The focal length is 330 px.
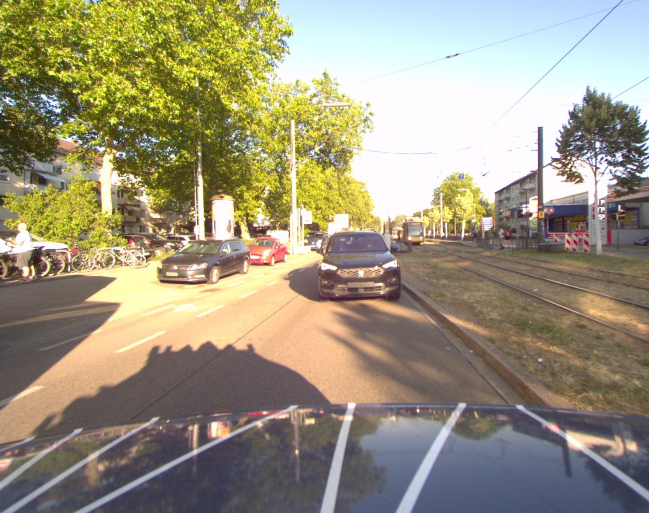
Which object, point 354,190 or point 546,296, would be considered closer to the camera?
point 546,296

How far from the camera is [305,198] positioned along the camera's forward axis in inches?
2232

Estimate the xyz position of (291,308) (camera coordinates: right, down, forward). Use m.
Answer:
(-0.71, 1.19, 7.72)

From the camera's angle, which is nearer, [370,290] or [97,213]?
[370,290]

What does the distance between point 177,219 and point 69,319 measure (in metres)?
67.2

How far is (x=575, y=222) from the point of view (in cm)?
5767

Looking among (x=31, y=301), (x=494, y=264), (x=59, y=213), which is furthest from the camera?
(x=59, y=213)

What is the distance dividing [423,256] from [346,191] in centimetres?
4365

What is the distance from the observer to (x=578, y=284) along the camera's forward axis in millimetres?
8941

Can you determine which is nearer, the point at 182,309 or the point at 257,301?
the point at 182,309

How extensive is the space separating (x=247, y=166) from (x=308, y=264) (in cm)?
1813

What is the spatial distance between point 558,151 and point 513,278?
383 inches

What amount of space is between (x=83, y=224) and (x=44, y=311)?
871 cm

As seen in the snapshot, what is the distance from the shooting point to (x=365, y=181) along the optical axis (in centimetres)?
7642

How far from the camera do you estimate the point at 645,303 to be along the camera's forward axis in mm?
6521

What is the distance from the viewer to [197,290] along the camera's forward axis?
35.3ft

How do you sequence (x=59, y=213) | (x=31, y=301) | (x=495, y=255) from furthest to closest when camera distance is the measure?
(x=495, y=255) > (x=59, y=213) > (x=31, y=301)

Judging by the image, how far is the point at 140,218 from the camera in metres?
57.6

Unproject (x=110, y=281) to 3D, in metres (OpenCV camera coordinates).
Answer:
(-7.22, 0.81, 11.95)

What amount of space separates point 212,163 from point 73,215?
12.7 m

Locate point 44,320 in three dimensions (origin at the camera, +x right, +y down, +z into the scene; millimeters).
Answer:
(-5651, 1268, 7288)

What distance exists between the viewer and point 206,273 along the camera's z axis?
425 inches

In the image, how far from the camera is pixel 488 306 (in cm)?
630
